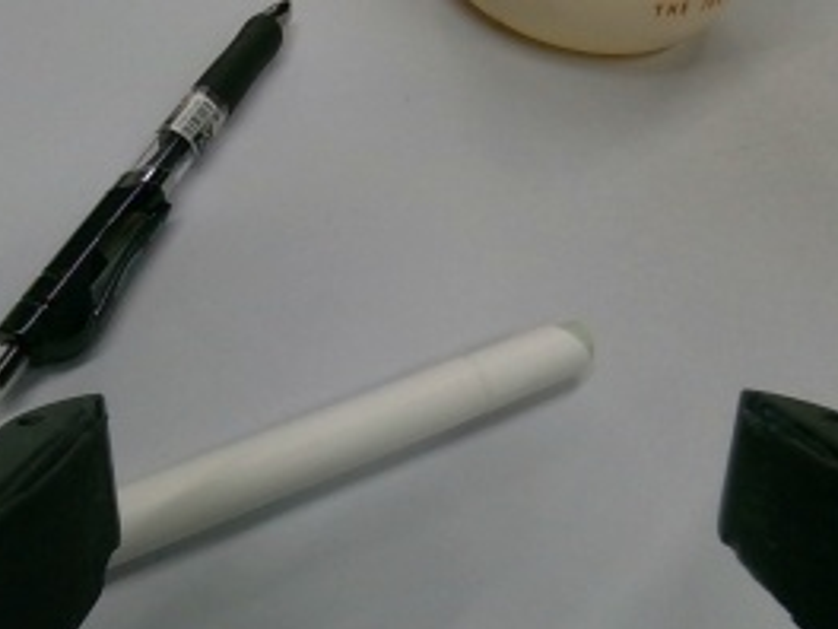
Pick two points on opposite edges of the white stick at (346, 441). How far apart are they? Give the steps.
Real span ≈ 1.2 cm
Edges: (333, 409), (357, 468)
Apparent span = √((357 - 333)² + (468 - 409)²) = 64 px
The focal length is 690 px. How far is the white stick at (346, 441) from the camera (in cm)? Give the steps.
Distance = focal length × real span / apparent span = 690 × 1.2 / 64 = 12.9 cm
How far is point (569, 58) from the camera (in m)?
0.221
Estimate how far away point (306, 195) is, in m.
0.177
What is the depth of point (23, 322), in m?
0.136
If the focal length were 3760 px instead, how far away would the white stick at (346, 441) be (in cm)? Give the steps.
Distance = focal length × real span / apparent span = 3760 × 1.2 / 64 = 70.5 cm
